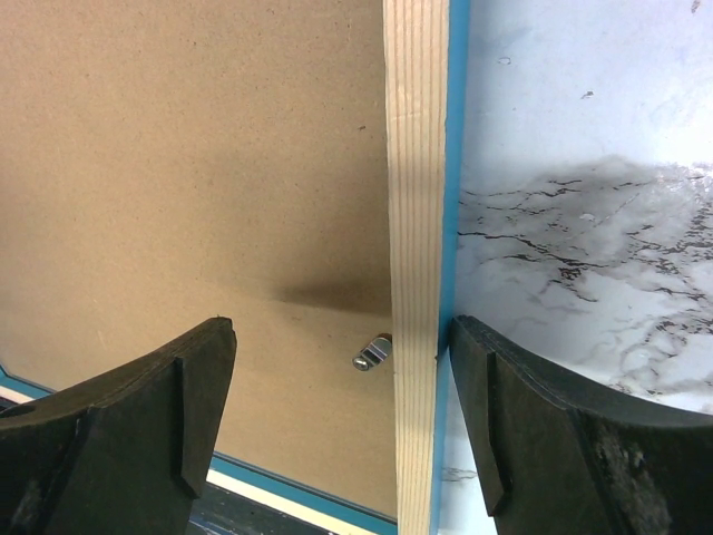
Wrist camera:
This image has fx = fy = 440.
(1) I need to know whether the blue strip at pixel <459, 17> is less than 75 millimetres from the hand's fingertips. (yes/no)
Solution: no
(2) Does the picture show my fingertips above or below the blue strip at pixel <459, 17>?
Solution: below
